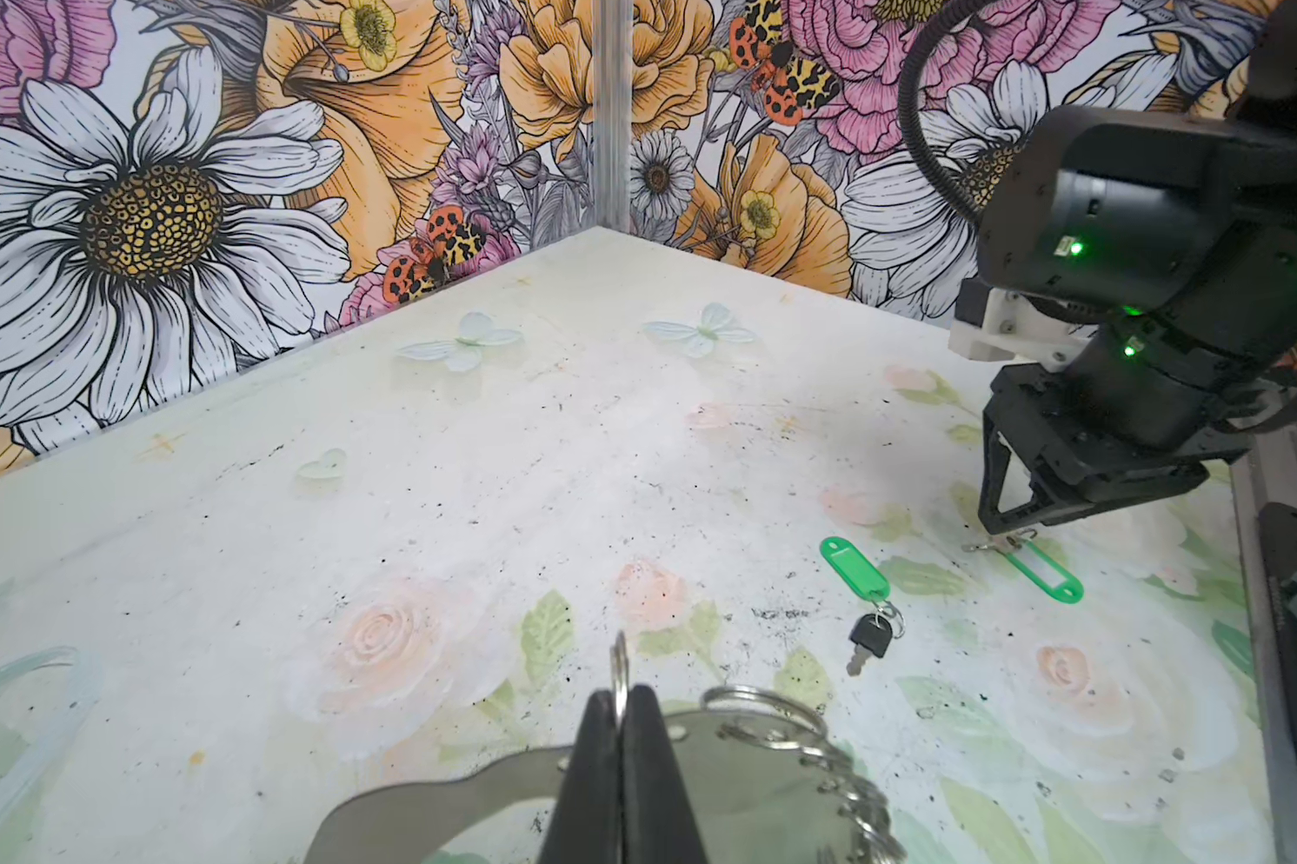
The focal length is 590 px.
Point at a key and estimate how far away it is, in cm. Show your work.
Pixel: (873, 634)
Endpoints: (852, 676), (882, 614)
Size in pixels = sqrt((882 - 852)^2 + (676 - 614)^2) = 69 px
Actual size: about 3.9 cm
Depth = focal length * actual size / size in pixels = 590 * 3.9 / 69 = 33.3 cm
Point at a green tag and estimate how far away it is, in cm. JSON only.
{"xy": [861, 575], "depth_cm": 35.7}
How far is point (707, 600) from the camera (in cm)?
34.5
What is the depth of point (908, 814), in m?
0.26
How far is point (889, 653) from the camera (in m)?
0.32
